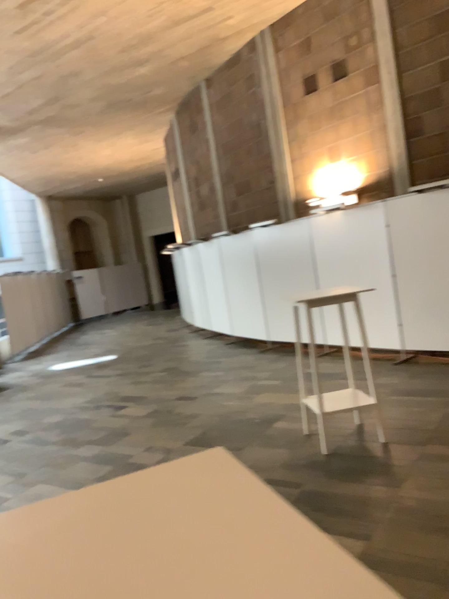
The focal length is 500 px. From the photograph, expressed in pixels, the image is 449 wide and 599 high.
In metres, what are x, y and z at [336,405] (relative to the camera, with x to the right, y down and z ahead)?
(1.00, 0.98, 4.41)

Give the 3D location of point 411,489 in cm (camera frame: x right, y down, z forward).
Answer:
(115, 119, 306)

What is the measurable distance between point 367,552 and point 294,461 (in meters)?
1.19

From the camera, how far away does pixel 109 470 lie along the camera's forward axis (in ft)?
13.4

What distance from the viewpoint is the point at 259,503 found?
79 cm

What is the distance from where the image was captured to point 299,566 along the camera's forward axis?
0.63m

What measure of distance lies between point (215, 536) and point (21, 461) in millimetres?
4408

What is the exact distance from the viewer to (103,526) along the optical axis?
2.64 feet

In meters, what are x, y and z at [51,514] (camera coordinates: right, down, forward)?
(-0.30, 0.39, 0.87)

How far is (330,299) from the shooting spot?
3850mm

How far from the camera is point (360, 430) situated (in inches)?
160

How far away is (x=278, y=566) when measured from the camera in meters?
0.64

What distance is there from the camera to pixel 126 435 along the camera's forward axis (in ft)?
15.7

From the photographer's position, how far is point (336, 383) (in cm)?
491
